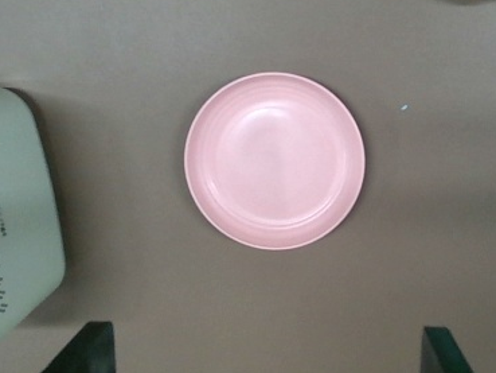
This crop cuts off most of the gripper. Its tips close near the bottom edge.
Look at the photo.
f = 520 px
Input: Give the distance from the end effector fingertips to the pink plate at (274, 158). Tell me briefly.
Output: It's 431 mm.
